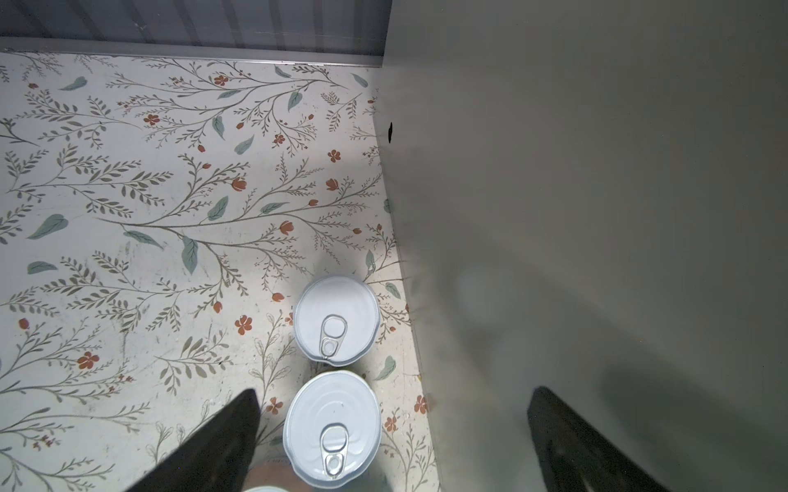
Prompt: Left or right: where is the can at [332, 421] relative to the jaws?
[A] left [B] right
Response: A

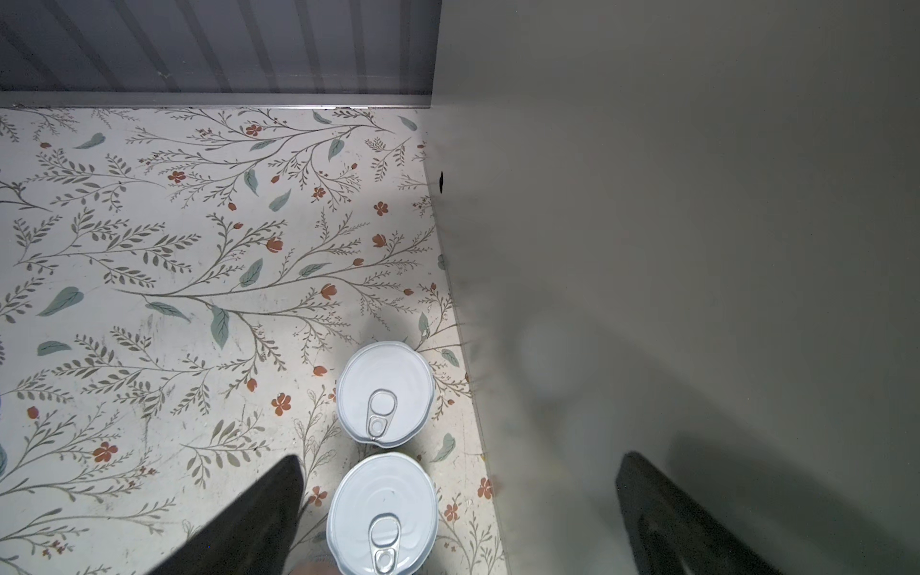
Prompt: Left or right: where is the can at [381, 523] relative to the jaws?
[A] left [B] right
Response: A

